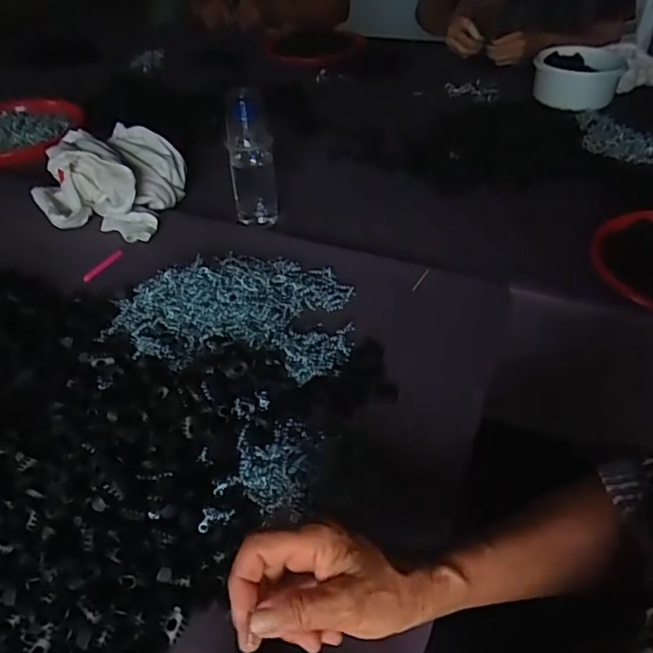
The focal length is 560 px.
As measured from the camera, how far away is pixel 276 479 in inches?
18.44

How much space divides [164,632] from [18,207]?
2.140 ft

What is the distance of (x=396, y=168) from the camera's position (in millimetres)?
916

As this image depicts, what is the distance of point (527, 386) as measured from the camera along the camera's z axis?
670 mm

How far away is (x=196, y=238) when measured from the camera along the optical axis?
2.522ft

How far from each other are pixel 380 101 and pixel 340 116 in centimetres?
9.3

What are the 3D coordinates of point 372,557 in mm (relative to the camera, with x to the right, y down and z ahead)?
(26, 134, 332)

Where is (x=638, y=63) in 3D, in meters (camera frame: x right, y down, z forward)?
(0.608, -0.513, 1.094)

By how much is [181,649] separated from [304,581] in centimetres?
10.8

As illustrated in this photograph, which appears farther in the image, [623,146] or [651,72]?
[651,72]

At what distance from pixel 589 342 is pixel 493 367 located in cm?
10.9

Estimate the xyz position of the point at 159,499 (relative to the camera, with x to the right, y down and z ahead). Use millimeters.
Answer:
(-128, 132, 434)

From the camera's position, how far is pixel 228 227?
0.768 metres

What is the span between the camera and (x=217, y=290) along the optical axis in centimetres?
63.8

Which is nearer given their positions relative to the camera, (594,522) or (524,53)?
(594,522)

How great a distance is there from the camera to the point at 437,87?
1173mm

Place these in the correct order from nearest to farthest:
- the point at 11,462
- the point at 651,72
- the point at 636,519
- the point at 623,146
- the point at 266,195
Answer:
1. the point at 636,519
2. the point at 11,462
3. the point at 266,195
4. the point at 623,146
5. the point at 651,72

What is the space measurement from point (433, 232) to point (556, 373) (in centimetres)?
29.8

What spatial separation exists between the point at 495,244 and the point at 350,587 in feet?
2.195

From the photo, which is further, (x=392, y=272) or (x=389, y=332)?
(x=392, y=272)

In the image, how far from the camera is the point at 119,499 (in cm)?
42.6

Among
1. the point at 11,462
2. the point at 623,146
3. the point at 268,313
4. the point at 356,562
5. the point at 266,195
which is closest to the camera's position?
the point at 356,562

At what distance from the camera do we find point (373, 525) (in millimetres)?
446
